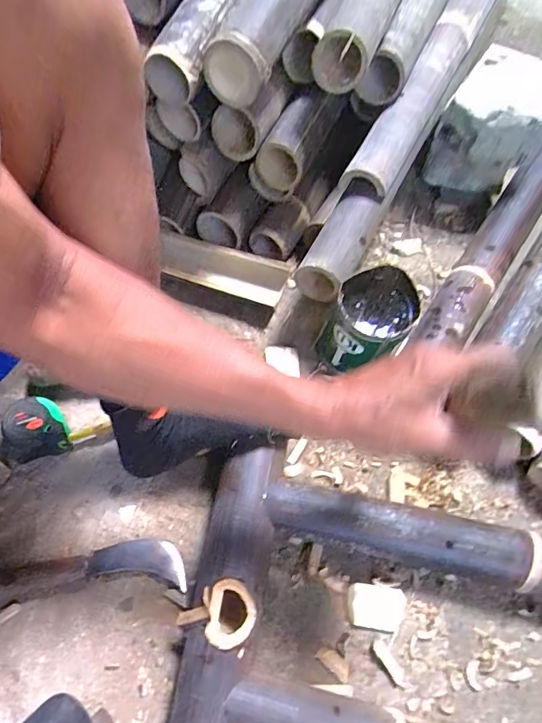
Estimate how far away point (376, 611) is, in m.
0.505
